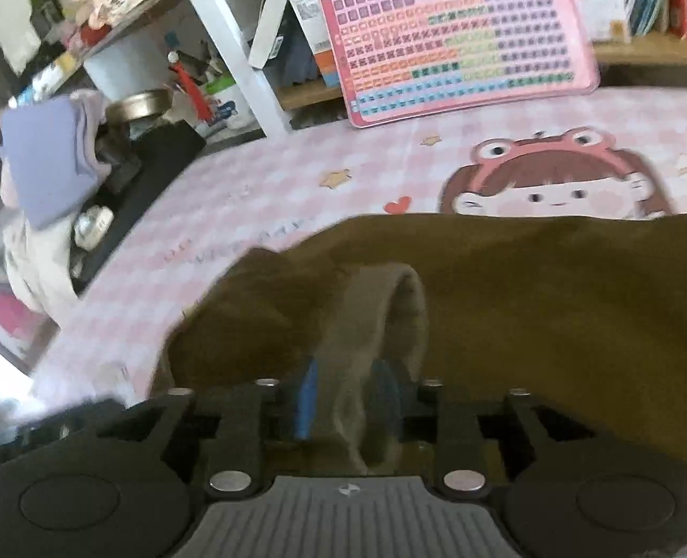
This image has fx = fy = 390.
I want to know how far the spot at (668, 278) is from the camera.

6.4 inches

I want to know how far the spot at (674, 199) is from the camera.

8.9 inches

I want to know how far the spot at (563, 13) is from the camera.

13.1 inches

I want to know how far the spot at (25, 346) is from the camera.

69.4 inches

